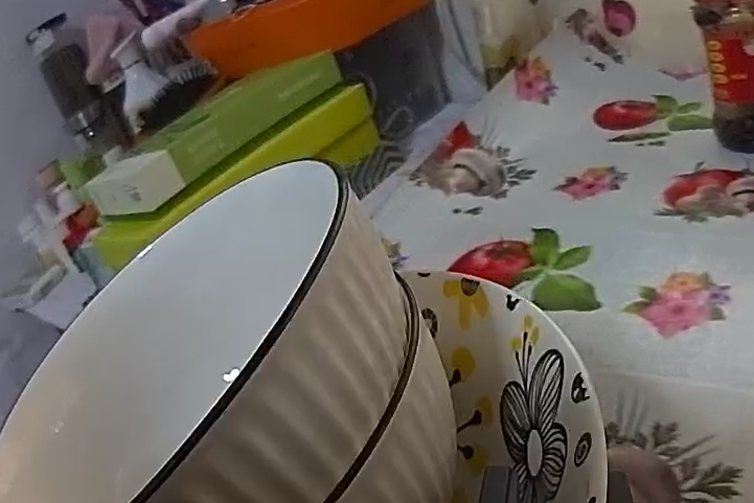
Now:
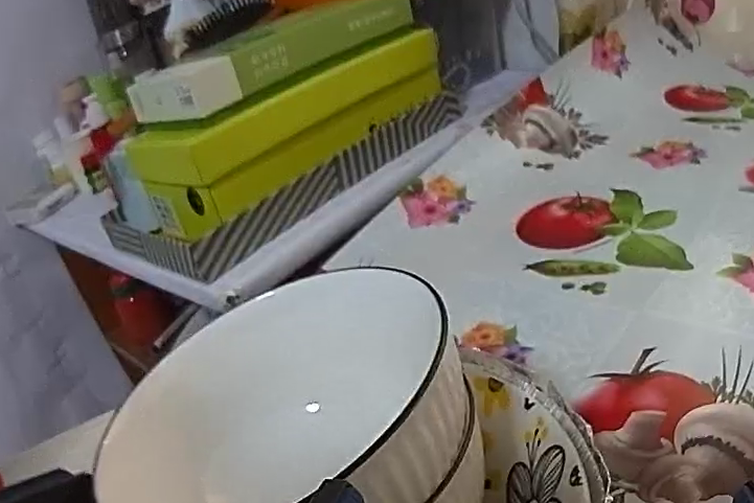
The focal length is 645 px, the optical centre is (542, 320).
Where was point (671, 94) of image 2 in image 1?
[600, 113]
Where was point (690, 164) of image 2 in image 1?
[610, 191]
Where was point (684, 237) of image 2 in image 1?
[595, 274]
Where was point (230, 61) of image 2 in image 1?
[168, 153]
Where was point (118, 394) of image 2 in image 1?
hidden
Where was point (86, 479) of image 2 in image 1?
moved
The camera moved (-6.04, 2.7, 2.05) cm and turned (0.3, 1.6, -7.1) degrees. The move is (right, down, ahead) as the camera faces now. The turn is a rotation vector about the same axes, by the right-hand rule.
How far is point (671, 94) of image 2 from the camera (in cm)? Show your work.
In image 1: (600, 113)
Lens distortion: too large to triangulate
Estimated depth ≈ 58.8 cm
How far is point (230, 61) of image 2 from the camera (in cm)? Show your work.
In image 1: (168, 153)
Lens distortion: too large to triangulate
Estimated depth ≈ 42.1 cm
